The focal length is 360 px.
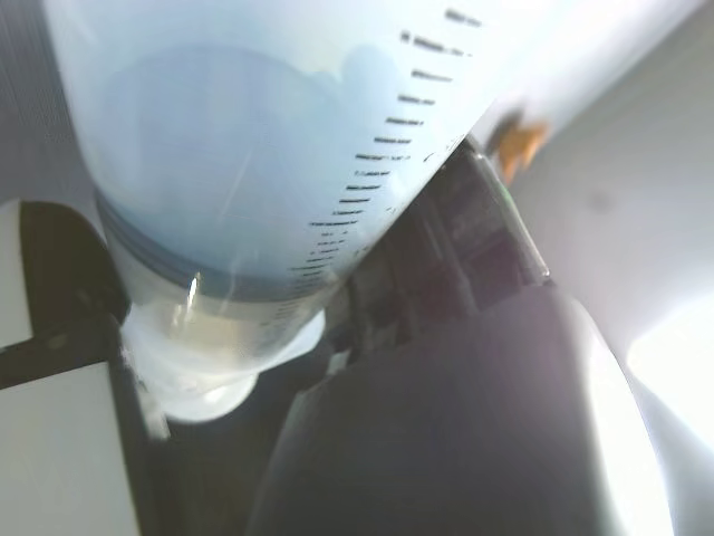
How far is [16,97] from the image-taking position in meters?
0.084

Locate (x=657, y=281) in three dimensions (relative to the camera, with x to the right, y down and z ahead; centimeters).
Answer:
(35.3, 0.5, 45.4)

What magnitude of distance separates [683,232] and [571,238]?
11.9 cm

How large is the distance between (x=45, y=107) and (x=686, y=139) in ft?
1.716

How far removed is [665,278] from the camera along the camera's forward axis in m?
0.448

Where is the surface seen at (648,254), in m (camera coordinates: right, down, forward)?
(0.338, -0.030, 0.448)

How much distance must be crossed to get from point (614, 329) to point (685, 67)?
32.1 cm

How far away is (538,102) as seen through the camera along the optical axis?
0.256 meters

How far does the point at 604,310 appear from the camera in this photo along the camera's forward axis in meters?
0.499

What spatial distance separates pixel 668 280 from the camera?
0.447 metres

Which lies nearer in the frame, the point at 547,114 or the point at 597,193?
the point at 547,114

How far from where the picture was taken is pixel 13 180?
0.332 feet

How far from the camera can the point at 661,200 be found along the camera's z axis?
1.376 ft

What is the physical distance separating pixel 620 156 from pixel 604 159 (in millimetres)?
17

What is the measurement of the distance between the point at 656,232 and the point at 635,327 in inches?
5.22

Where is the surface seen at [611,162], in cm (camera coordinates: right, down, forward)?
(28.0, -13.8, 43.1)

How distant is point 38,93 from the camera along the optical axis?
0.284 ft

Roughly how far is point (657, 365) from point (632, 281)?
0.414 ft

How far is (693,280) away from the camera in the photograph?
43.3 centimetres
